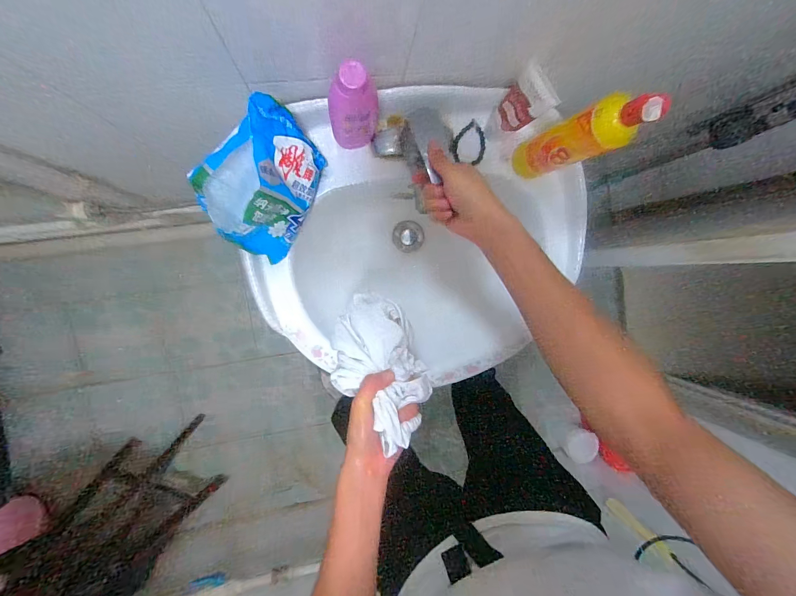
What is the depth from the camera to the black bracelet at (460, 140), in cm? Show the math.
Edge pixels: (473, 119), (473, 166)
Physical span parallel to the image plane ≈ 7.5 cm
Apparent span = 166 - 119 = 47 px
Focal length ≈ 340 px
Distance from the camera = focal length × physical span / apparent span = 340 × 7.5 / 47 = 54.3 cm
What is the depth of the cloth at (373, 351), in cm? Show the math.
Edge pixels: (349, 302), (408, 447)
Physical span parallel to the image plane ≈ 19.7 cm
Apparent span = √((408 - 349)² + (447 - 302)²) = 157 px
Distance from the camera = focal length × physical span / apparent span = 340 × 19.7 / 157 = 42.7 cm
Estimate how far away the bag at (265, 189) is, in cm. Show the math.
Edge pixels: (302, 128), (218, 234)
Physical span parallel to the image plane ≈ 17.7 cm
Apparent span = √((302 - 218)² + (234 - 128)²) = 135 px
Distance from the camera = focal length × physical span / apparent span = 340 × 17.7 / 135 = 44.6 cm
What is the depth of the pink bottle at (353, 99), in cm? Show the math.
Edge pixels: (350, 59), (356, 149)
Physical span parallel to the image plane ≈ 11.5 cm
Apparent span = √((356 - 350)² + (149 - 59)²) = 90 px
Distance from the camera = focal length × physical span / apparent span = 340 × 11.5 / 90 = 43.4 cm
